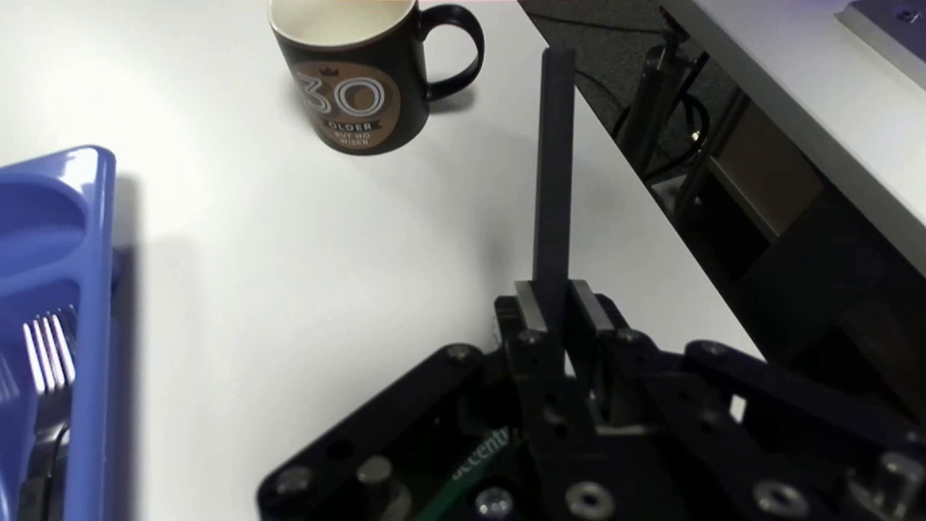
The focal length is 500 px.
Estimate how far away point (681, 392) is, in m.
0.097
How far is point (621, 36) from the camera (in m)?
1.537
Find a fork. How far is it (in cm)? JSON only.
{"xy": [51, 361], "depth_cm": 26.5}
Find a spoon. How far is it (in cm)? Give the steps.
Position in the image: (556, 166)
Opposite edges: (536, 188), (571, 189)
Size in pixels = sqrt((571 - 536)**2 + (189 - 188)**2) = 35 px
Real size ~ 1.2 cm
Distance from the camera = focal length * real size / size in pixels = 500 * 1.2 / 35 = 17.1 cm
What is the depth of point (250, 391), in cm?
26.8
